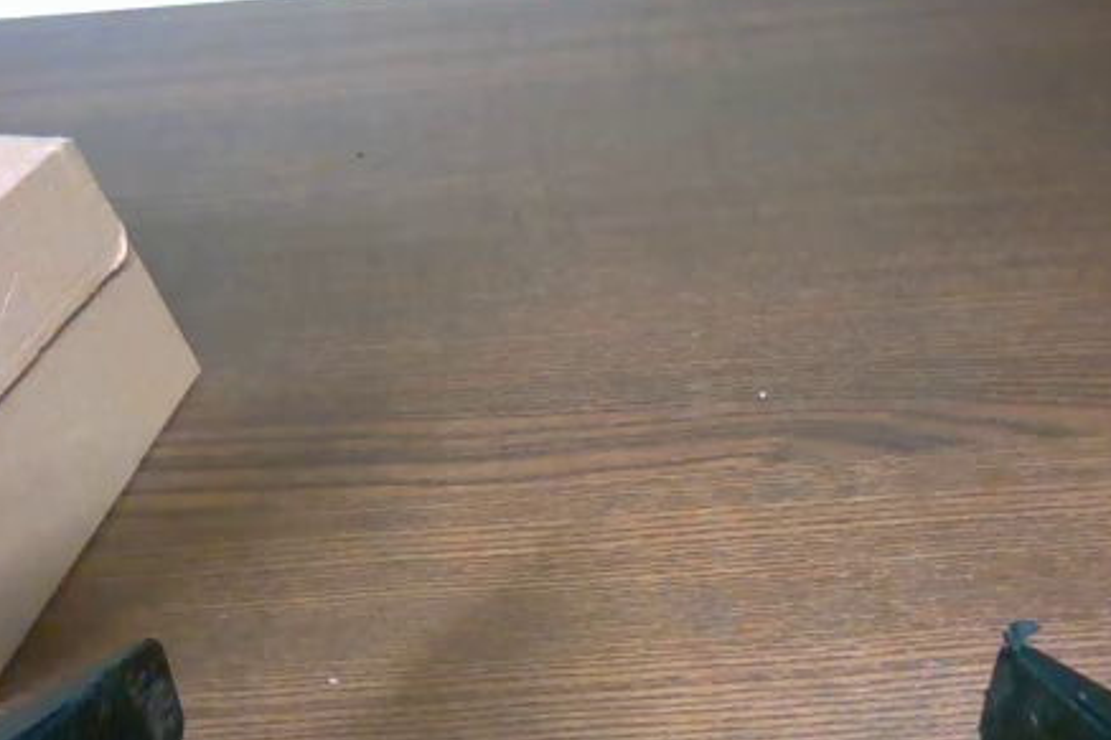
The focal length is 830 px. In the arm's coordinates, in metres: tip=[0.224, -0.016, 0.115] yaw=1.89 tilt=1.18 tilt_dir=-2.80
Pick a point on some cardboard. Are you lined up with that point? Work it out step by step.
Cardboard: at (11, 372)
Spot straight below the gripper: below the image
Gap right in the image ≈ -0.158 m
Gap up in the image ≈ 0.113 m
Image right, in the arm's axes = (cos(yaw), sin(yaw)) = (cos(1.89), sin(1.89)) = (-0.314, 0.949)
Image up, in the arm's axes = (-sin(yaw), cos(yaw)) = (-0.949, -0.314)
Move = gap right × image right + gap up × image up = -0.158 × (-0.314, 0.949) + 0.113 × (-0.949, -0.314) = (-0.058, -0.185) m
Goal = tip + move = (0.224, -0.016) + (-0.058, -0.185) = (0.166, -0.201) m
Length of the move = √((-0.058)² + (-0.185)²) = 0.194 m
Lined up (within 0.02 m)? 0.194 ≥ 0.02, so no
